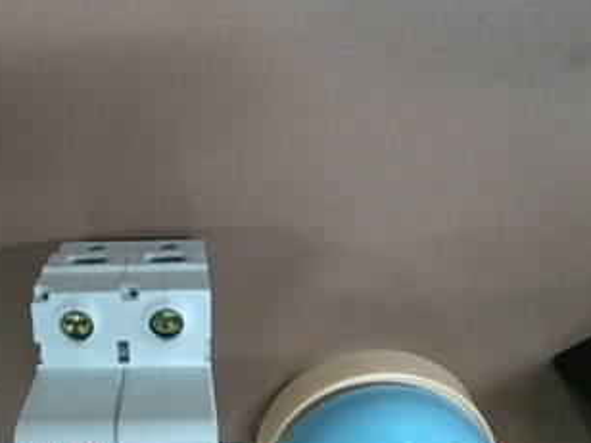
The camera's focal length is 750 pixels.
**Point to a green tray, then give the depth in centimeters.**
not visible

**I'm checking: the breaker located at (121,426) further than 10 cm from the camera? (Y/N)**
Y

